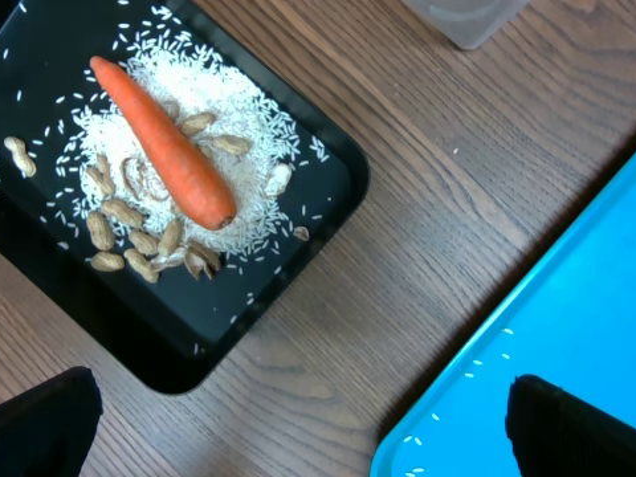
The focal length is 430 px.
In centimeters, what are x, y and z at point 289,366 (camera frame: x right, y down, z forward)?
(-1.9, 8.4, 28.3)

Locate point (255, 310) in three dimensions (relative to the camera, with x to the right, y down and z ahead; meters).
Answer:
(-0.041, 0.046, 0.275)

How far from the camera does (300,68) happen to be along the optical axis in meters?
0.266

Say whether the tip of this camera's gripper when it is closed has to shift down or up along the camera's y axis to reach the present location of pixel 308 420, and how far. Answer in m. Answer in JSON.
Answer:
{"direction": "down", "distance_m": 0.087}

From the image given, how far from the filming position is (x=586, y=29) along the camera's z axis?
25.3cm

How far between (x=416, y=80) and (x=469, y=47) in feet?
0.115

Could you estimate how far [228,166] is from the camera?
262 millimetres

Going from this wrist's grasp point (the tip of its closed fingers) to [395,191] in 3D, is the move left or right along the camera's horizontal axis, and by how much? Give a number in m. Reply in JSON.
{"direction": "right", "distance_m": 0.052}

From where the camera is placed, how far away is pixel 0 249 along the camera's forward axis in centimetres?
24.8

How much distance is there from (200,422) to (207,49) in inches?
9.64

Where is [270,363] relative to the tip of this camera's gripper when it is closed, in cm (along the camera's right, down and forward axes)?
(-2.8, 4.9, 18.9)

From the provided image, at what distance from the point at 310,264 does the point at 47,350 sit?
19.6 cm

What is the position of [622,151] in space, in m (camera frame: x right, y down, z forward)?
(0.179, -0.051, 0.257)

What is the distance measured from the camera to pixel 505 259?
26.7cm

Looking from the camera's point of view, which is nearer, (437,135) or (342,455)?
(437,135)

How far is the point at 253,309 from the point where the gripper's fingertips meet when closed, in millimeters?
186

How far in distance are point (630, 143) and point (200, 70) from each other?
0.261 meters

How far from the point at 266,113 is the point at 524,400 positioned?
0.219 m

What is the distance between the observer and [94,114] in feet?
0.892

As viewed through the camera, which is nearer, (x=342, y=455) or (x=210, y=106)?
(x=210, y=106)

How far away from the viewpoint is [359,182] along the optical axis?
0.872ft

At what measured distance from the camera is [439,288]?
0.890ft

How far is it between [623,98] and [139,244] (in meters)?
0.306

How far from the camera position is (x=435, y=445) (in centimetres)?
27.6
